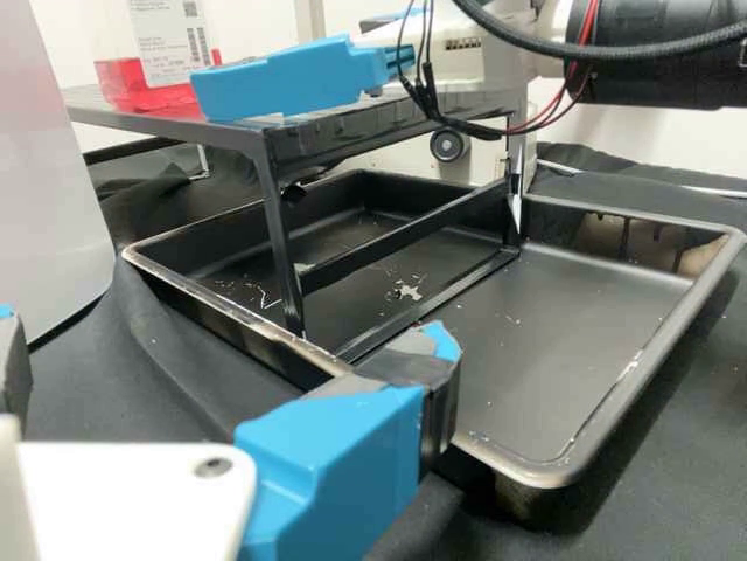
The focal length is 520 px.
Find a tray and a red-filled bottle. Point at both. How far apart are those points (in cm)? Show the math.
Tray: at (566, 330), depth ≈ 36.1 cm
Red-filled bottle: at (152, 43), depth ≈ 35.6 cm
Gap across the image ≈ 34.1 cm
Depth gap = 36.1 - 35.6 = 0.5 cm
Total distance = √(gap across the image² + depth gap²) = √(34.1² + 0.5²) = 34.1 cm
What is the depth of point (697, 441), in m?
0.27
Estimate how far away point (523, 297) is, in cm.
40.3
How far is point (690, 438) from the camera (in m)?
0.27
